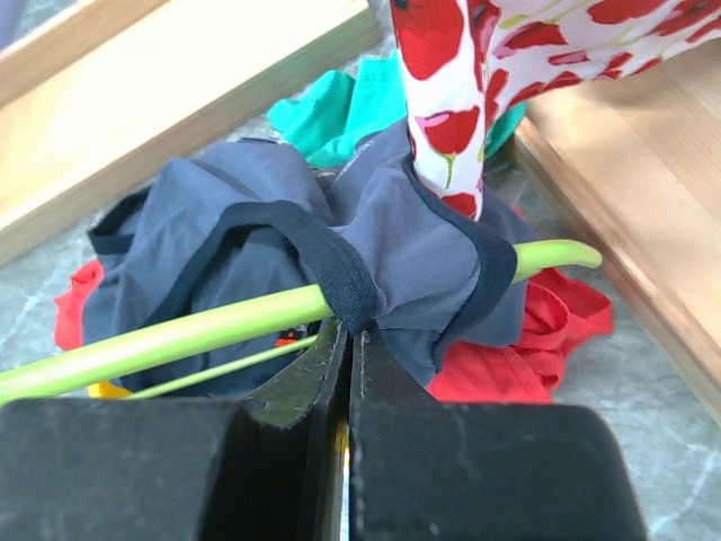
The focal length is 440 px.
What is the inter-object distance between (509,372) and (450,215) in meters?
0.15

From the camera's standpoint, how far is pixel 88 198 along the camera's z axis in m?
0.50

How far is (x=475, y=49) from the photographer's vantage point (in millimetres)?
157

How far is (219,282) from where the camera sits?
0.31 metres

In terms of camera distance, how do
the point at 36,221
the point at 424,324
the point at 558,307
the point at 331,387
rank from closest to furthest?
1. the point at 331,387
2. the point at 424,324
3. the point at 558,307
4. the point at 36,221

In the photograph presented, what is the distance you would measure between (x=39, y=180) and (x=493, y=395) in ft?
1.91

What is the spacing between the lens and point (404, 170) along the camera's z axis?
7.89 inches

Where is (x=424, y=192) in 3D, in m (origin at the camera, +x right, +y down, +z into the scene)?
(0.024, -0.033, 0.192)

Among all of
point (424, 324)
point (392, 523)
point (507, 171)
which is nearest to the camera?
point (392, 523)

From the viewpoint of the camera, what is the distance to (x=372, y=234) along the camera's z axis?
16.6 centimetres

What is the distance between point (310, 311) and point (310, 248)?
0.03 meters

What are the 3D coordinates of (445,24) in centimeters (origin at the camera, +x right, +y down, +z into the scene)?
(2.5, -8.0, 14.5)

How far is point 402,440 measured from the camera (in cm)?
3.2

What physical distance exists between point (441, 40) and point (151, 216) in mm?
273

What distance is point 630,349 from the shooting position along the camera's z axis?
0.36 meters

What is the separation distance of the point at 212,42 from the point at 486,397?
19.86 inches

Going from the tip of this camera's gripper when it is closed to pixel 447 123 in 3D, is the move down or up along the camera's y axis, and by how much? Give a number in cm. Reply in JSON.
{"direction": "up", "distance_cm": 7.5}

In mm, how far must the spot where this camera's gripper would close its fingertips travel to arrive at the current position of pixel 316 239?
34

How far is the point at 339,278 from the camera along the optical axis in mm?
140

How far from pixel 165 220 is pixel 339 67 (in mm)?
267

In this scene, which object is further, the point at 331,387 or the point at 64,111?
the point at 64,111

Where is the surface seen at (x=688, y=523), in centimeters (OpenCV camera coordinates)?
(23.9, 19.1, 32.8)

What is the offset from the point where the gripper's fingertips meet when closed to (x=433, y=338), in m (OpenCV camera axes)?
(0.031, 0.010, 0.029)

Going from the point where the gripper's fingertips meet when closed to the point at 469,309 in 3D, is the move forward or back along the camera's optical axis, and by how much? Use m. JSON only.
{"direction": "forward", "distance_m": 0.023}

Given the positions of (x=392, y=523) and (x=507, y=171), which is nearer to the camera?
(x=392, y=523)

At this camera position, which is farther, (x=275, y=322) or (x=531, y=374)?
(x=531, y=374)

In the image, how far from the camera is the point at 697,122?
383 mm
